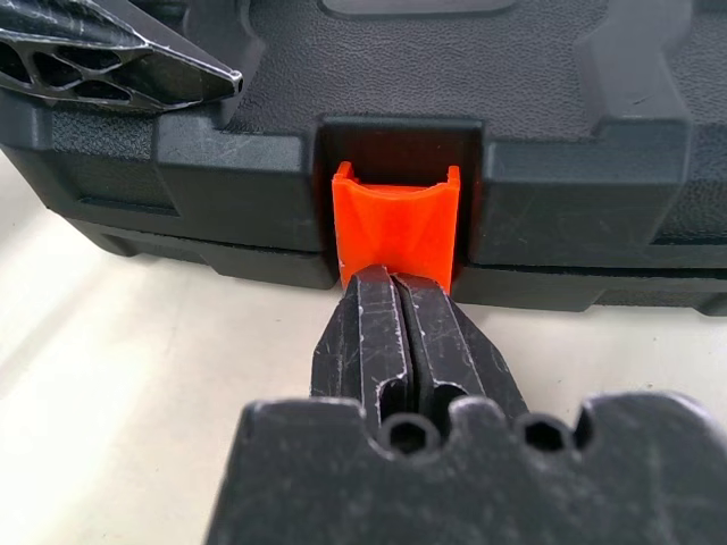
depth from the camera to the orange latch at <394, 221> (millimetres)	94
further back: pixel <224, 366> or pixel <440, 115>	pixel <224, 366>
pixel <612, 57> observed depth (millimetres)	98
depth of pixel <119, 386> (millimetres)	137
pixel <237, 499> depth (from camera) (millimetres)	43
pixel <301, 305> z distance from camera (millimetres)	147
